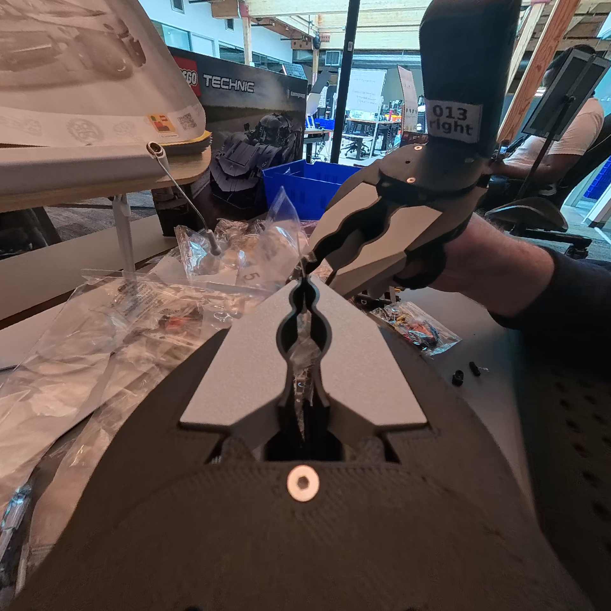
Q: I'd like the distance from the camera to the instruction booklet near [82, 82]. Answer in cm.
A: 18.6 centimeters.
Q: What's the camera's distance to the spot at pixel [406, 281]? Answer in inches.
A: 7.8 inches.
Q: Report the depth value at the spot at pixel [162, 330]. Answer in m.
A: 0.263 meters.
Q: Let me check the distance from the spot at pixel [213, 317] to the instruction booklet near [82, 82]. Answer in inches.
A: 7.9 inches.
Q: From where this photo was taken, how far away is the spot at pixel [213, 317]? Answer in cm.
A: 25.8 centimeters.
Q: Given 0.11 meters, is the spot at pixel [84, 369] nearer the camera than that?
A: No.
